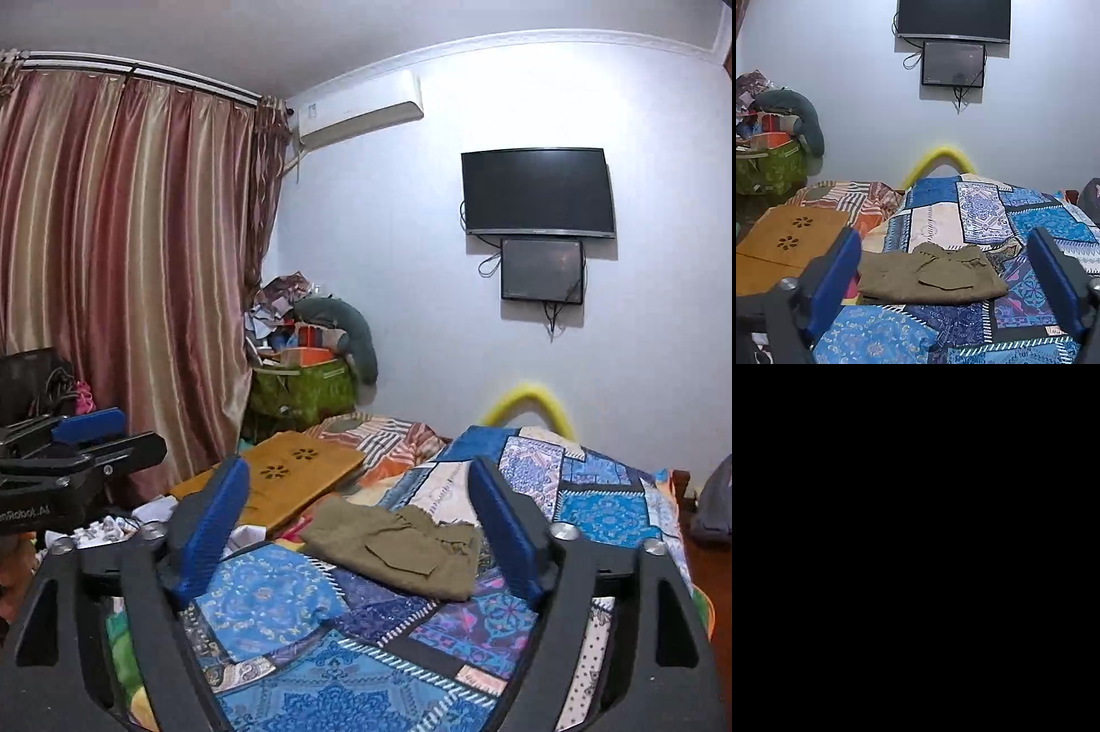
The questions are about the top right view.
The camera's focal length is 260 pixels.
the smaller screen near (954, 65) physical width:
0.39 m.
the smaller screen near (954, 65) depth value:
1.58 m.
